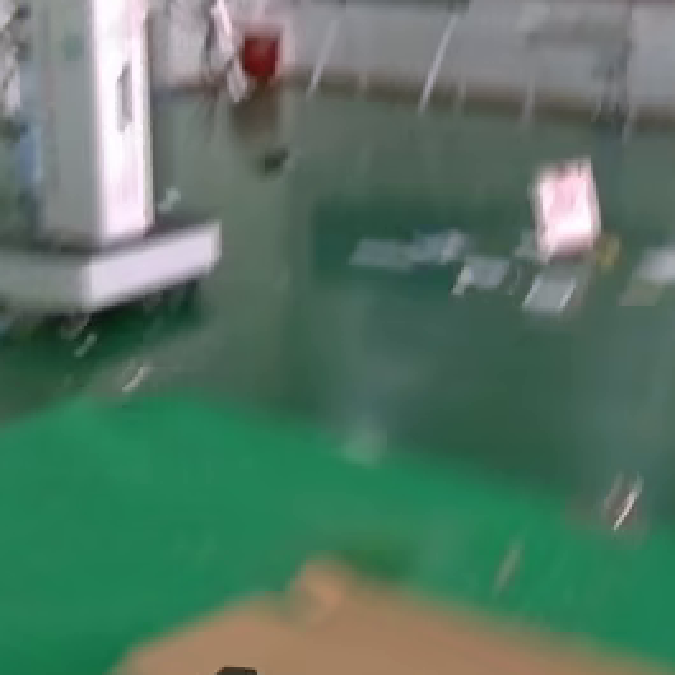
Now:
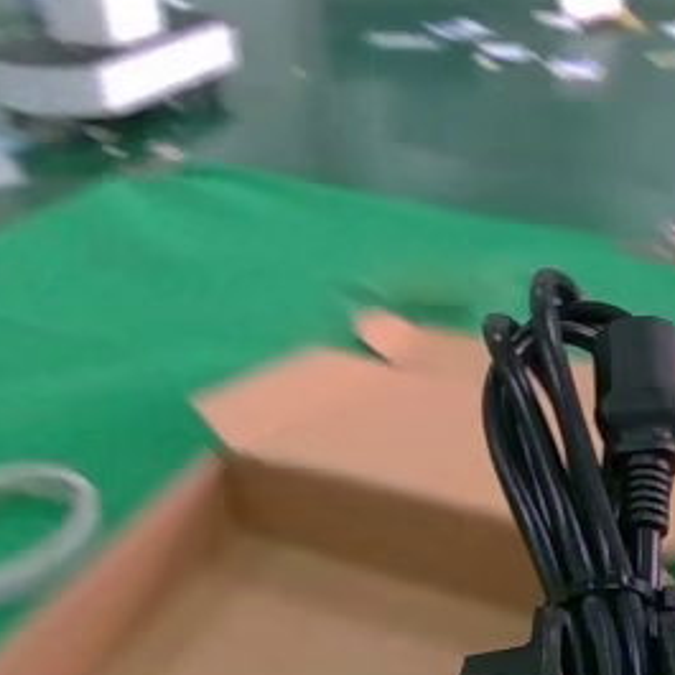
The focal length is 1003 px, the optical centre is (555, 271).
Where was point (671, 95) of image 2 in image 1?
[639, 326]
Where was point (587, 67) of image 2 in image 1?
[559, 293]
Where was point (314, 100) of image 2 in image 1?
[292, 306]
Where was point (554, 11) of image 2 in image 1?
[535, 232]
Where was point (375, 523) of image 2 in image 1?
out of view
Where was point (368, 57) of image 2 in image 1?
[349, 267]
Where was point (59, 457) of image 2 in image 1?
out of view
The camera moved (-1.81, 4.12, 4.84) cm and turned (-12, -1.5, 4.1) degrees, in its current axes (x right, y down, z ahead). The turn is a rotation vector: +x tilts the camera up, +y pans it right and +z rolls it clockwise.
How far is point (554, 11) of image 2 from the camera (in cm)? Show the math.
Match in image 1: (535, 232)
Lens distortion: small
Without the rotation = (535, 232) rotated by (12, 1.5, -4.1) degrees = (551, 18)
Shift in y = 18 - 11 = 7 px, too small to triangulate
Depth by eye ≈ 451.5 cm
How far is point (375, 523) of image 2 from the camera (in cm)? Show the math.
Match in image 1: out of view, so can't triangulate
Depth by eye ≈ 50.5 cm
